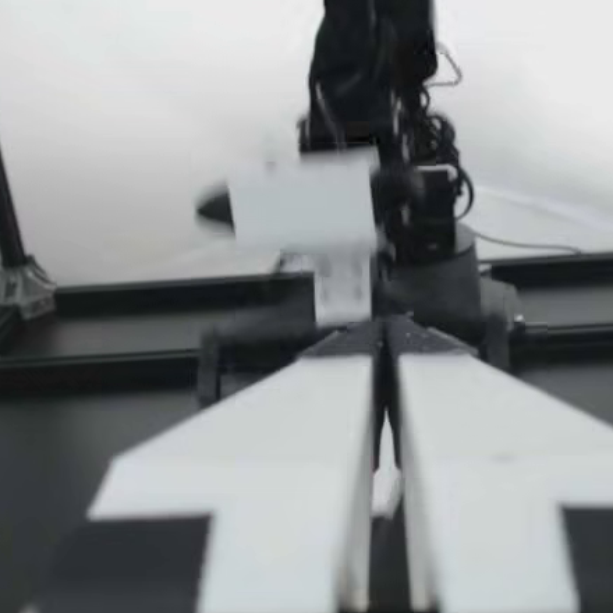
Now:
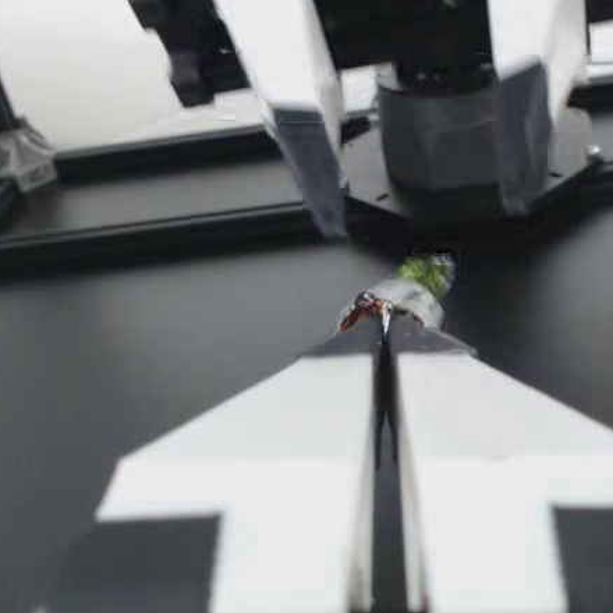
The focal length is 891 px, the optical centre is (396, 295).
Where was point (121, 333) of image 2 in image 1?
[115, 446]
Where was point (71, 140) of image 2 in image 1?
[71, 278]
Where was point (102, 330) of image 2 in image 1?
[98, 443]
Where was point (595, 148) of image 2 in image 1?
[519, 316]
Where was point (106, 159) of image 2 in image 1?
[100, 297]
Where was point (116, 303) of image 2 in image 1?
[110, 420]
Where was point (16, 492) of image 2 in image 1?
[25, 571]
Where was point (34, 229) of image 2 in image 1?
[34, 353]
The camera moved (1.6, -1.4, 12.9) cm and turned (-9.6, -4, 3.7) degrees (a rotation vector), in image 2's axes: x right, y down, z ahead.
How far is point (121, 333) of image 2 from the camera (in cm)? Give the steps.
Same point in image 1: (115, 446)
Lens distortion: small
Corrected for the turn = (115, 446) rotated by (9.6, 4, -3.7) degrees = (191, 309)
Parallax in x = 191 - 121 = 70 px
Pixels from centre = 191 - 396 = -205 px
Depth = (focal length × move right - pixels from centre × move ahead) / parallax = (891 × 1.6 - (-205) × 12.9) / 70 = (1425.6 - (-2644.5)) / 70 = 4070.1 / 70 = 58.1 cm
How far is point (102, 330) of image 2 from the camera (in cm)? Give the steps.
Same point in image 1: (98, 443)
Lens distortion: small
Corrected for the turn = (98, 443) rotated by (9.6, 4, -3.7) degrees = (175, 307)
Parallax in x = 175 - 102 = 73 px
Pixels from centre = 175 - 396 = -221 px
Depth = (focal length × move right - pixels from centre × move ahead) / parallax = (891 × 1.6 - (-221) × 12.9) / 73 = (1425.6 - (-2850.9)) / 73 = 4276.5 / 73 = 58.6 cm
